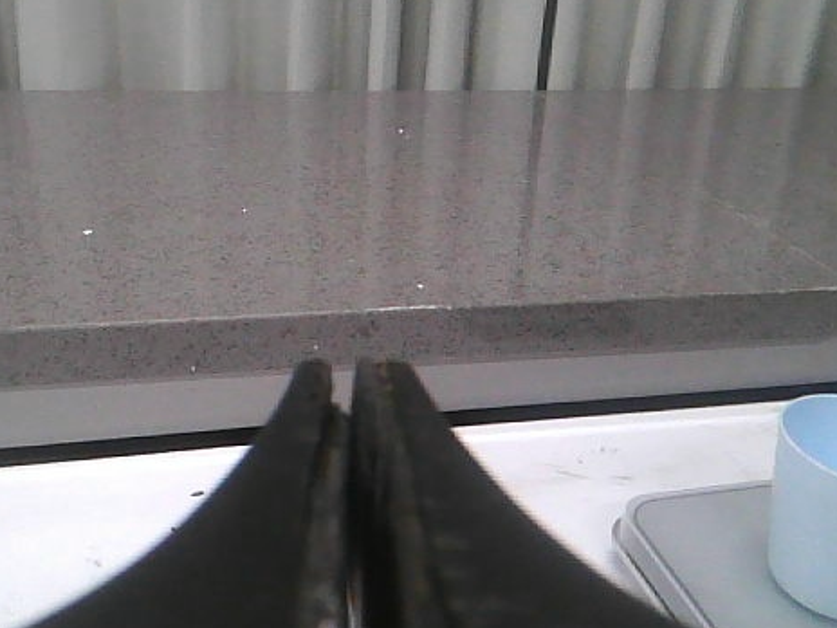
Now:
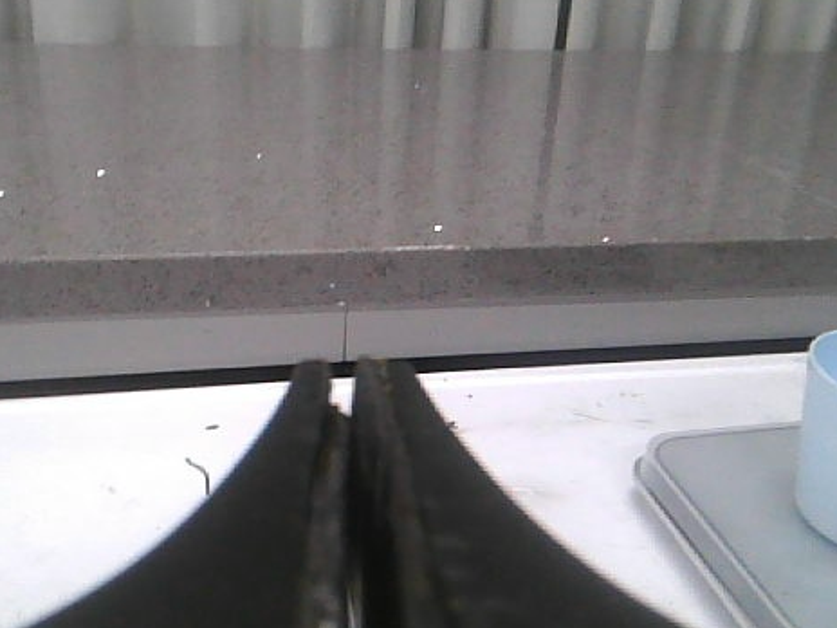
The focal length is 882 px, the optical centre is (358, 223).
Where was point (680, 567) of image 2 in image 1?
out of view
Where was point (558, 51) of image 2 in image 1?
[540, 92]
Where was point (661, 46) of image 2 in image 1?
[641, 84]
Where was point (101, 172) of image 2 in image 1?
[88, 231]
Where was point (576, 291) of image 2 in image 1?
[556, 347]
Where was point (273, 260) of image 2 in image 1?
[257, 324]
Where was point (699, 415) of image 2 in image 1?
[678, 470]
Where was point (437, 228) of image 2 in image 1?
[419, 286]
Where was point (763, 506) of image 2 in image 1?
[739, 571]
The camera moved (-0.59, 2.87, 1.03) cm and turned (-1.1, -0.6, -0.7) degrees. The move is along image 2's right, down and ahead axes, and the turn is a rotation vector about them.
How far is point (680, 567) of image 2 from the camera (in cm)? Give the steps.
Same point in image 1: out of view, so can't triangulate
Estimated depth ≈ 44.1 cm
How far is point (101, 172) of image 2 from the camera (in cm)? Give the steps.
Same point in image 1: (88, 231)
Lens distortion: small
With the camera's turn undone = (88, 231) rotated by (1.1, 0.6, 0.7) degrees = (98, 211)
Shift in y = 211 - 172 = 39 px
Pixels from centre = 211 - 223 = -12 px
Depth = (focal length * move down - pixels from centre * move ahead) / shift = (882 * 2.87 - (-12) * 1.03) / 39 = (2531.34 - (-12.36)) / 39 = 2543.7 / 39 = 65.2 cm
